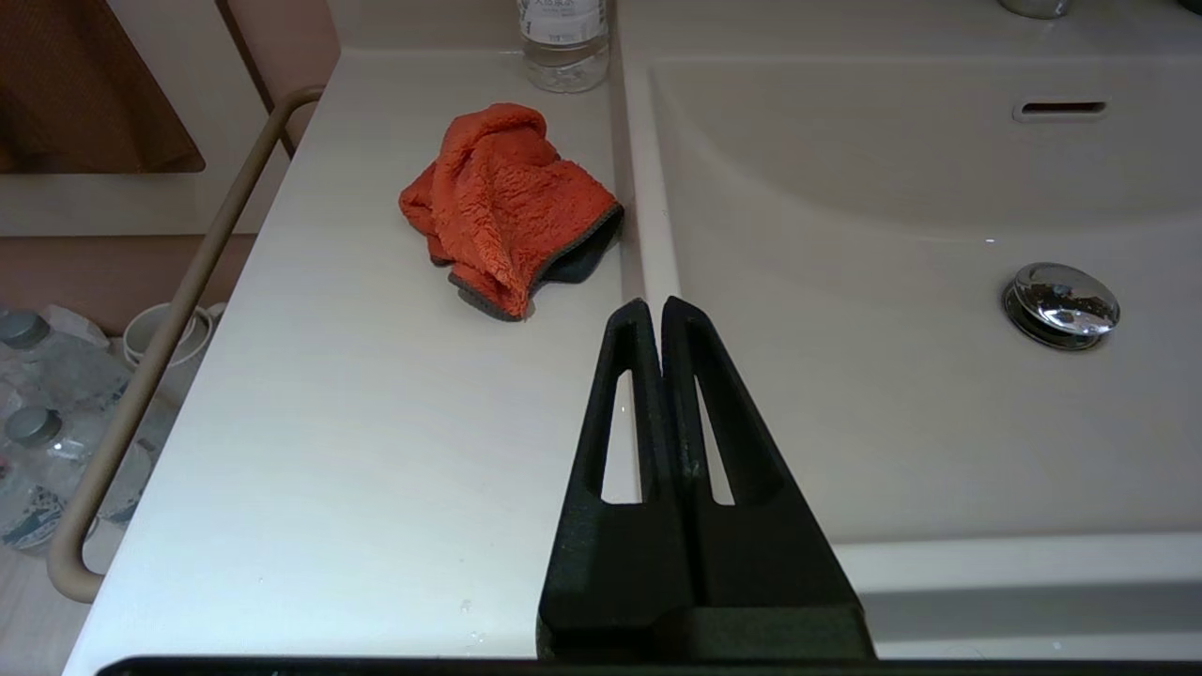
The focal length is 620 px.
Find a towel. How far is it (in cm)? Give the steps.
Position in the image: (506, 207)
Endpoints: (441, 140), (571, 283)
Size in the image = sqrt((571 - 441)^2 + (283 - 140)^2) = 193 px
Physical size ≈ 10.2 cm
Distance from the camera = focal length * physical size / size in the image = 620 * 10.2 / 193 = 32.8 cm
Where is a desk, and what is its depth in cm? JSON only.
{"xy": [375, 422], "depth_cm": 29.4}
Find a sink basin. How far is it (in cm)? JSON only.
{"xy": [891, 187], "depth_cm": 45.3}
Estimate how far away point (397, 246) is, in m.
0.368
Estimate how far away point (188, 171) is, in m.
0.615
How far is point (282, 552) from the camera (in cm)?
25.4
